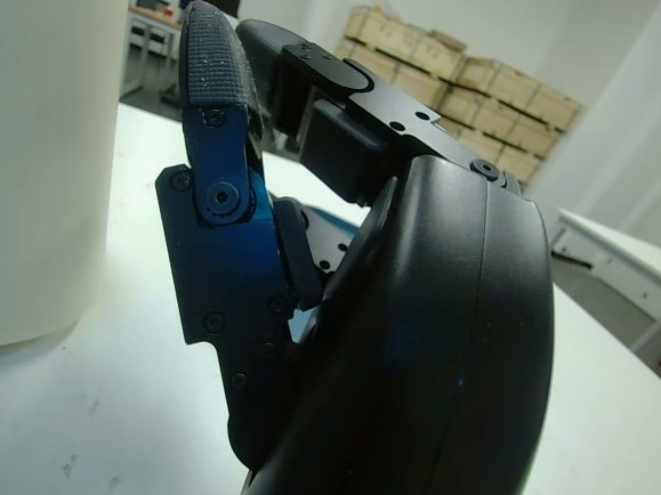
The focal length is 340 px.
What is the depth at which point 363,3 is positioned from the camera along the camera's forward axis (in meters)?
2.620

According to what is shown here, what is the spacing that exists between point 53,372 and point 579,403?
0.372 m

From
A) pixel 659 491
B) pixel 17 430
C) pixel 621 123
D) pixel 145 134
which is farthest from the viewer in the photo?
pixel 621 123

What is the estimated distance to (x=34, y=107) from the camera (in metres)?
0.102

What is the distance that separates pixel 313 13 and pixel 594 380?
3.007 meters

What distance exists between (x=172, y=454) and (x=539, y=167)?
10.993ft

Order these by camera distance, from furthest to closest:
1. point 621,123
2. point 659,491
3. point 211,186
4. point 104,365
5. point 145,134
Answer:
point 621,123 > point 145,134 > point 659,491 > point 104,365 > point 211,186

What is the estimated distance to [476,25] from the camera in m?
2.744

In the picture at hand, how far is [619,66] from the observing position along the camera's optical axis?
2.571 metres

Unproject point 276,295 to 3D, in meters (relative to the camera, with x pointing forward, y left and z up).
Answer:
(0.075, 0.012, -0.011)

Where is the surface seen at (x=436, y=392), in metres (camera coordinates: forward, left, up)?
(0.057, -0.017, -0.023)

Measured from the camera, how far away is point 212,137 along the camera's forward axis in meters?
0.071

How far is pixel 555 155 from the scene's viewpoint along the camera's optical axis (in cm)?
284.1

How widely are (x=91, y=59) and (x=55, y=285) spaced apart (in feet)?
0.305

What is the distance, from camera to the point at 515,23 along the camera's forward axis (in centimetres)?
276.4

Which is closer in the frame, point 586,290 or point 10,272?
point 10,272

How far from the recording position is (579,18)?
111.96 inches

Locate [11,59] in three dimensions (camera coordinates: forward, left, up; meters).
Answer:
(0.092, 0.095, 0.056)

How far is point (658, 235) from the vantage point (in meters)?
2.973

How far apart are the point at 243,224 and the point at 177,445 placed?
12.0 cm

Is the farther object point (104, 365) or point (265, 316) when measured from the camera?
point (104, 365)

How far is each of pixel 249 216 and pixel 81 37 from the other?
0.092 meters

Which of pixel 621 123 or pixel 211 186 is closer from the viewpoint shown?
pixel 211 186
